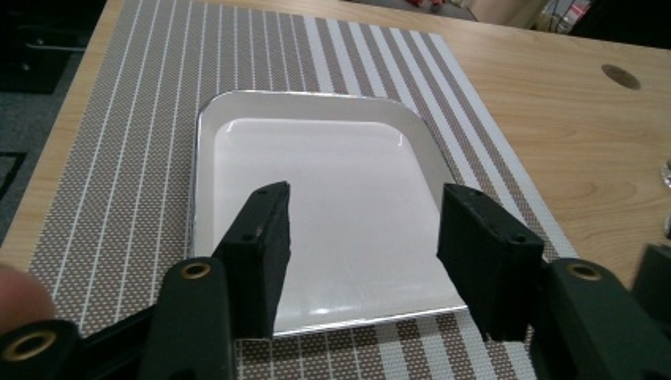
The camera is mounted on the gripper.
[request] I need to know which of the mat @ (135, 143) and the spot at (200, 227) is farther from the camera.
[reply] the mat @ (135, 143)
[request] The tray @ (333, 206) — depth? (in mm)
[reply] 204 millimeters
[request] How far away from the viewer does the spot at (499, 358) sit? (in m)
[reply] 0.171 meters
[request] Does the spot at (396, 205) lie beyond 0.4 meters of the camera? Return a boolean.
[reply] false
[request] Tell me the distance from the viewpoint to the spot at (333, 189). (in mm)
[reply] 212 millimeters
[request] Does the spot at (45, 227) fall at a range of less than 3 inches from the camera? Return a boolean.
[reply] false
